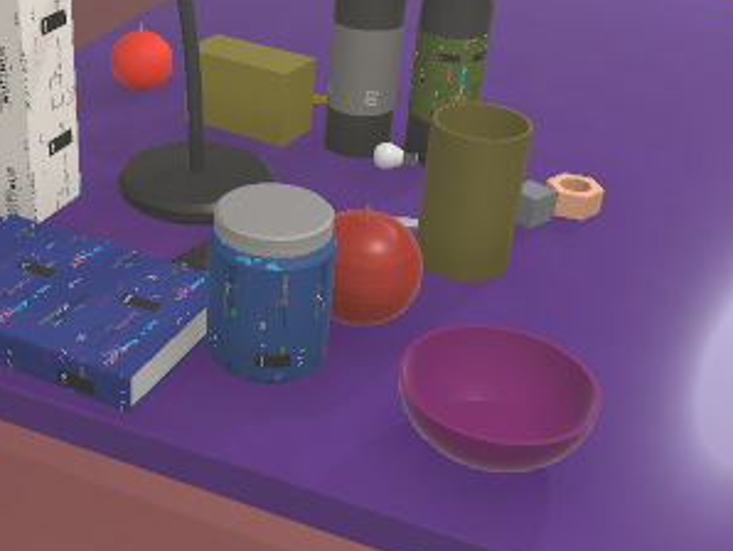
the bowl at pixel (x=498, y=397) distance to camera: 25.7 inches
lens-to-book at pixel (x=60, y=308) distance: 25.7 inches
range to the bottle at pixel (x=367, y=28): 34.9 inches
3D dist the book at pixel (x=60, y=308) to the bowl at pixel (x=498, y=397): 10.8 inches
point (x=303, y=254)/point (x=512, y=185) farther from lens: Point (x=512, y=185)
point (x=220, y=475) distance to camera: 23.5 inches
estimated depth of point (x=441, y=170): 29.4 inches
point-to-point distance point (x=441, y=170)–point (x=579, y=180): 7.6 inches
